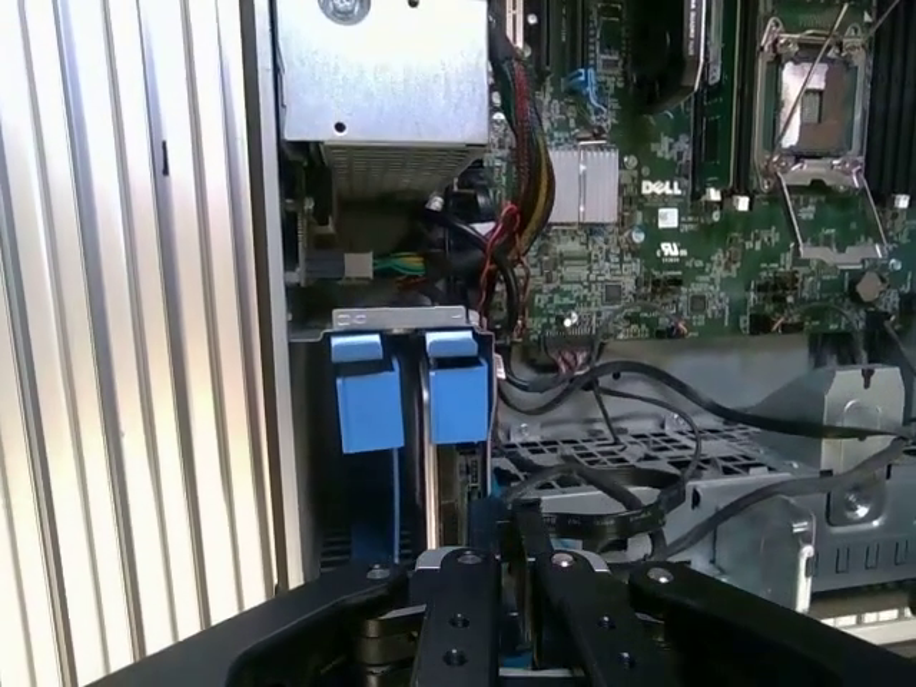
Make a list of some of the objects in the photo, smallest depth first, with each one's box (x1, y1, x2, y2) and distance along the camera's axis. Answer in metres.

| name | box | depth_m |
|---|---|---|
| silver heatsink | [276, 0, 489, 199] | 0.168 |
| black cable | [422, 209, 520, 336] | 0.255 |
| black RAM slot | [525, 0, 552, 80] | 0.312 |
| black RAM slot | [562, 0, 590, 74] | 0.317 |
| black RAM slot | [734, 0, 760, 195] | 0.333 |
| black RAM slot | [691, 84, 708, 199] | 0.336 |
| green motherboard | [520, 0, 916, 341] | 0.351 |
| metal CPU socket | [771, 57, 864, 157] | 0.352 |

